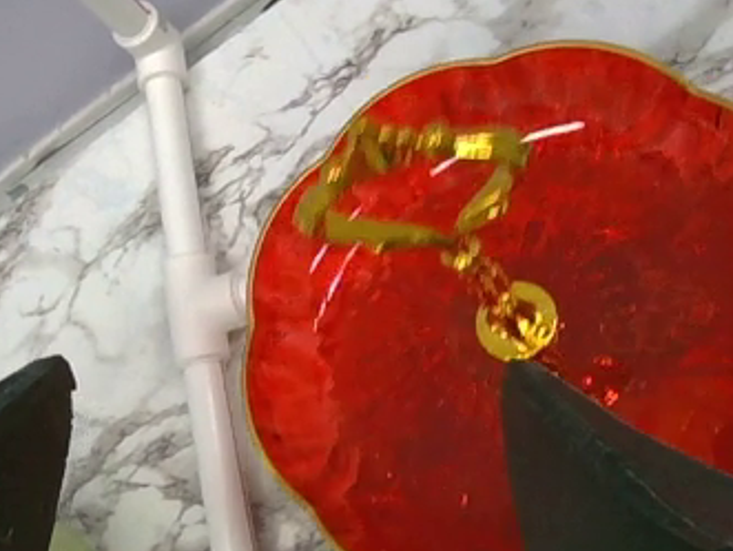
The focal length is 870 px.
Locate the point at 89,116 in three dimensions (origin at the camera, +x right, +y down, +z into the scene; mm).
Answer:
(-198, -114, 609)

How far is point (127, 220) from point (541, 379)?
486 millimetres

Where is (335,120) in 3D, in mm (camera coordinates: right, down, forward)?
(-20, -98, 551)

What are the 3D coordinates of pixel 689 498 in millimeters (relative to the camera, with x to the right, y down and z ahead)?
(32, 22, 87)

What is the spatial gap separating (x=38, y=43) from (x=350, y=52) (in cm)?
20.1

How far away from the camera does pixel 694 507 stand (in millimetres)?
85

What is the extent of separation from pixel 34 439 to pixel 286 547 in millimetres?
390

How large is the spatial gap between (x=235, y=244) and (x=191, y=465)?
14.0cm

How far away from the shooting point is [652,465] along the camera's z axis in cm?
9.7

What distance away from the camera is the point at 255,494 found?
508 millimetres

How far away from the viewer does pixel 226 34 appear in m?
0.594

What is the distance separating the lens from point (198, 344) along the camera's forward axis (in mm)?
508

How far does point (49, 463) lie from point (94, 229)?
47.4 cm

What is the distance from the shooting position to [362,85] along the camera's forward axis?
1.810 feet

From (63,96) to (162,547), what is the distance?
0.313m

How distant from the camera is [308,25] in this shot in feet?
1.882

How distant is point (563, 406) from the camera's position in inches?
4.70

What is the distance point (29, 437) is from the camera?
12.5cm
